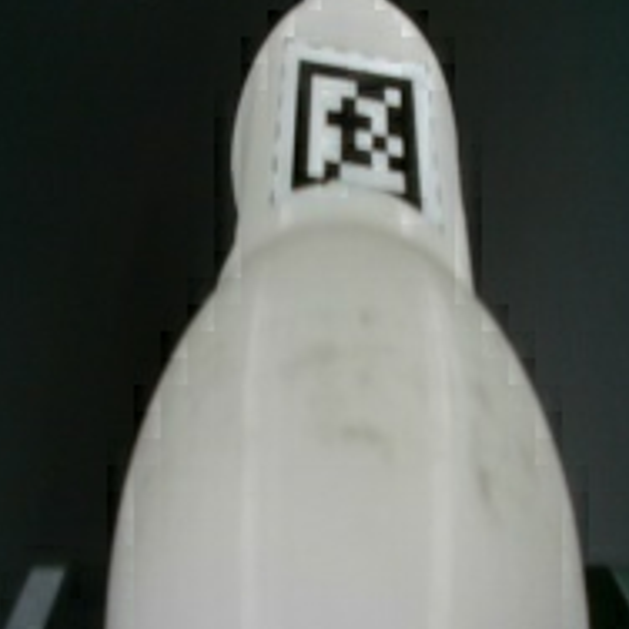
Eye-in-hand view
Prompt: Give me the depth of pixel 65,125.
Response: 0.209 meters

Prompt: Give me the depth of pixel 58,209.
Response: 0.199 meters

Prompt: Give me the depth of pixel 550,71.
Response: 0.271 meters

Prompt: Give me the depth of pixel 68,493.
Response: 0.171 meters

Prompt: Give me the depth of pixel 195,219.
Response: 0.208 meters

